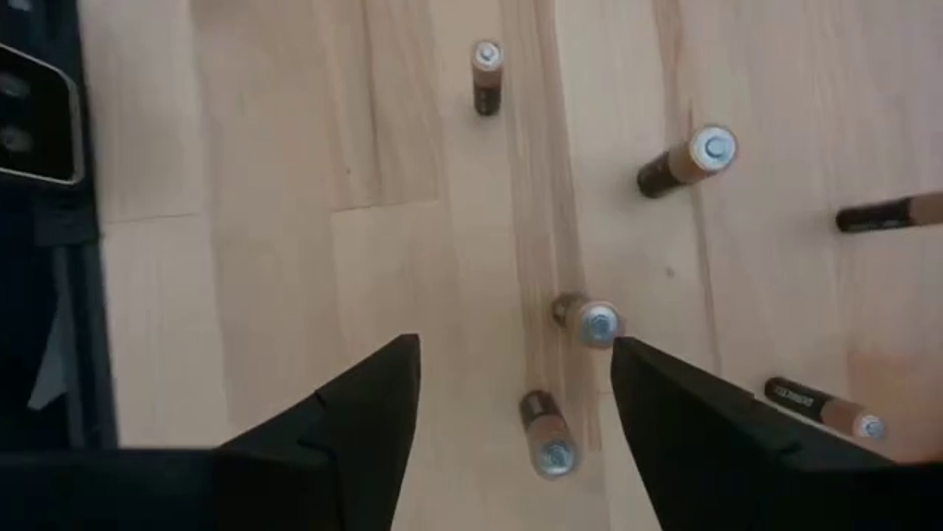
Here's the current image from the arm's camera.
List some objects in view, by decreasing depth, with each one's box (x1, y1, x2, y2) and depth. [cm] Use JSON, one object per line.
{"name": "copper and black battery", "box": [835, 192, 943, 233], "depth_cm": 14.3}
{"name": "copper and black battery", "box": [765, 378, 886, 440], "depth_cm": 13.7}
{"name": "copper and black battery", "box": [472, 40, 504, 117], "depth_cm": 13.7}
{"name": "copper and black battery", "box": [519, 389, 579, 479], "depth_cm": 13.0}
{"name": "copper and black battery", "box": [637, 125, 737, 199], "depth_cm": 12.7}
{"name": "copper and black battery", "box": [551, 294, 623, 350], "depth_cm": 12.6}

